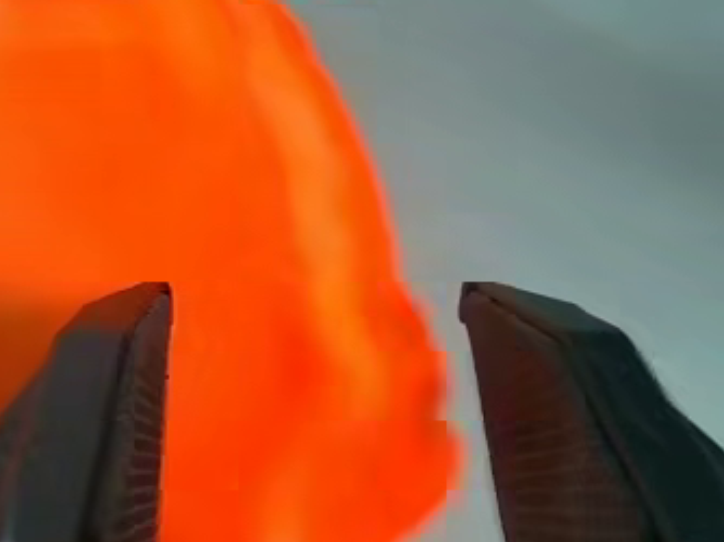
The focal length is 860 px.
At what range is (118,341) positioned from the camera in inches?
2.94

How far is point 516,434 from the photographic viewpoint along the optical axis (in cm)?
9.0

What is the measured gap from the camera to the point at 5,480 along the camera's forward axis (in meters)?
0.063

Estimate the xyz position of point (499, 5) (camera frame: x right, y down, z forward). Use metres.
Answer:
(0.038, -0.076, 0.248)

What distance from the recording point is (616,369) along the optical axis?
0.078 metres

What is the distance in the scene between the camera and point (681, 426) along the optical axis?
0.073 meters

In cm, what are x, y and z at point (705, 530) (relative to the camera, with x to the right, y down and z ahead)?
(2.4, 1.8, 6.5)

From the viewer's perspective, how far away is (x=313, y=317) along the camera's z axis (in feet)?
0.446

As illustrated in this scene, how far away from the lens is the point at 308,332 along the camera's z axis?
134 millimetres

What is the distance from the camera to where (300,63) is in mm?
172

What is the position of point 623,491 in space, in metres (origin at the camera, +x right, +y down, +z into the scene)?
(0.019, 0.017, 0.068)

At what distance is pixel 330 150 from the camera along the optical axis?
160 millimetres
